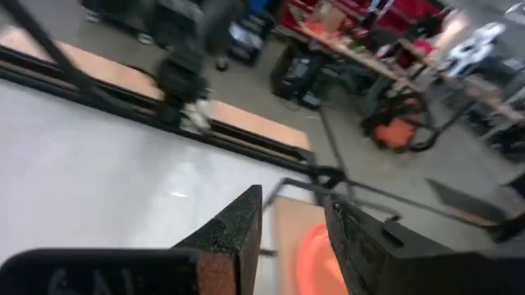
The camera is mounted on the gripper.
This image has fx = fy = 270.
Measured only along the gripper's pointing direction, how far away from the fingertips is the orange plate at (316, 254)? Approx. 0.141 meters
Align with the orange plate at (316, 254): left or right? Right
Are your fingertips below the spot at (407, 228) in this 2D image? No
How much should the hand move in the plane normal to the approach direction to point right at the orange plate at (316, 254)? Right: 0.048 meters, down: 0.161 meters
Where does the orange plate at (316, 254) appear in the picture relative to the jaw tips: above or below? Below
